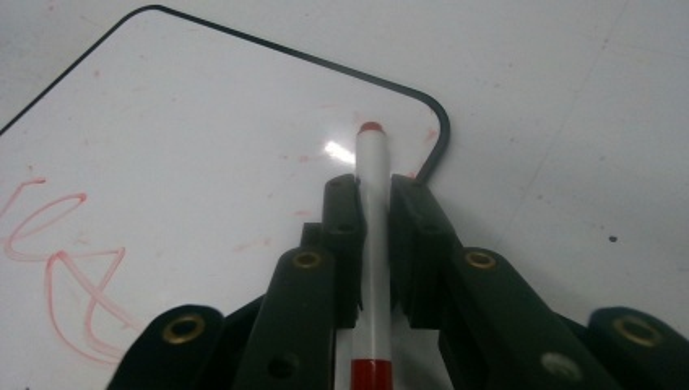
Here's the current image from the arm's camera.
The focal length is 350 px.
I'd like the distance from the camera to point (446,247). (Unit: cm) approx. 7.4 cm
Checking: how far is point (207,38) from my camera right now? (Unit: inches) approx. 7.2 in
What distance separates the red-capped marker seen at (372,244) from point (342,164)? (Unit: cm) approx. 4.1 cm
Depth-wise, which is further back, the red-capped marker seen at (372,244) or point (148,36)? point (148,36)
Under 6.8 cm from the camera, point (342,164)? no
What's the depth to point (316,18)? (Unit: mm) approx. 175 mm
